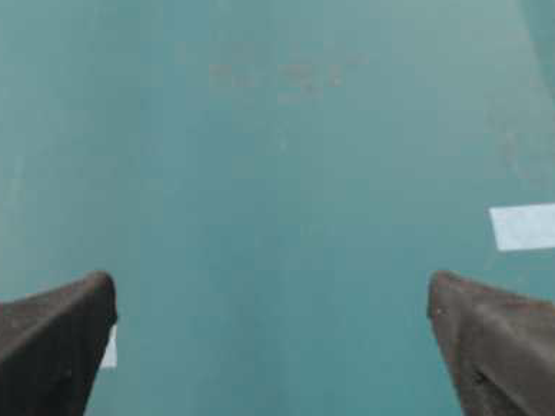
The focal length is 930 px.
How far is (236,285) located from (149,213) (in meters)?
0.043

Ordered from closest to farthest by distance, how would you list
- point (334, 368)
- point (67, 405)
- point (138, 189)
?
1. point (67, 405)
2. point (334, 368)
3. point (138, 189)

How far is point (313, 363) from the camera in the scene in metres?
0.290

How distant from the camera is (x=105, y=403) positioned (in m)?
0.280

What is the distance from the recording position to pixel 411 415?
0.918 ft

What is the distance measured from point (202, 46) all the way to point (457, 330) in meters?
0.254

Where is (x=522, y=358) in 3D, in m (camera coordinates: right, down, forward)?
(0.030, 0.018, 0.113)

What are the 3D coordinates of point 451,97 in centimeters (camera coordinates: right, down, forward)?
(6.6, -4.2, 35.8)

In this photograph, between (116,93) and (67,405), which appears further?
(116,93)

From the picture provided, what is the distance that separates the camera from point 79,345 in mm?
135

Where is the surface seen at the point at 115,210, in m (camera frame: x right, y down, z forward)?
(-0.057, 0.001, 0.324)

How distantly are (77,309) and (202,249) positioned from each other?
18.3 cm

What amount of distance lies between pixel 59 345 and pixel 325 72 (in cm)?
25.6

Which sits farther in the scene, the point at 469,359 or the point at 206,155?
the point at 206,155

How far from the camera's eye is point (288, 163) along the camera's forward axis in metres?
0.338

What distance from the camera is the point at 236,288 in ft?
1.004

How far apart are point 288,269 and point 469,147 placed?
86 mm

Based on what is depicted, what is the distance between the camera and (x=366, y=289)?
307 mm

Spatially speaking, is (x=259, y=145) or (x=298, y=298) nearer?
(x=298, y=298)

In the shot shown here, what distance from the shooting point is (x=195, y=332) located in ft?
0.970

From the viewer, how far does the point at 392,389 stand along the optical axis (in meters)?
0.285

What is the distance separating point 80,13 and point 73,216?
0.104 meters

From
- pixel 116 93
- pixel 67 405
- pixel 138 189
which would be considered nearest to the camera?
pixel 67 405
